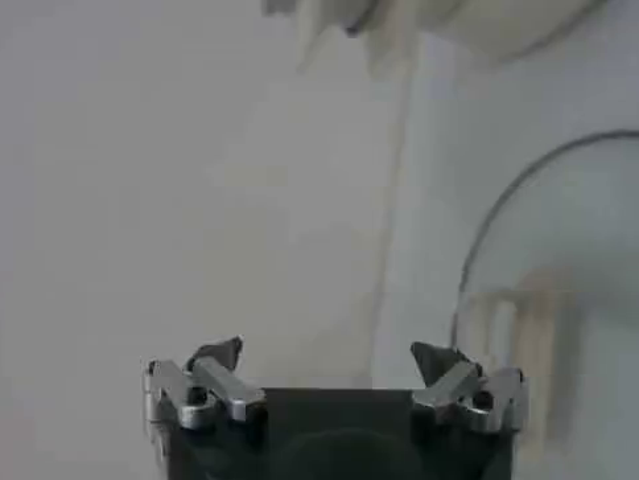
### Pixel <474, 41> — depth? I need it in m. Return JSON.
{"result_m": 0.341}

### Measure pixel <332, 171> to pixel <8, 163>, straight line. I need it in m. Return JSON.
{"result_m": 0.442}

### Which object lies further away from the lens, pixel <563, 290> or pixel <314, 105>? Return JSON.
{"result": "pixel <314, 105>"}

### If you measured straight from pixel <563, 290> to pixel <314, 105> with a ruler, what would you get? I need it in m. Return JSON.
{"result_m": 0.425}

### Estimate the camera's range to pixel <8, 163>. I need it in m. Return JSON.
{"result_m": 0.578}

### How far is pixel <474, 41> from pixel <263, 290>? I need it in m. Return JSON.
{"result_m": 0.426}

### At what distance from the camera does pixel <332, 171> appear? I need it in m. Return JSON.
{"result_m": 0.627}

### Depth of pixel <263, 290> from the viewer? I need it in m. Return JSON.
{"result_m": 0.639}

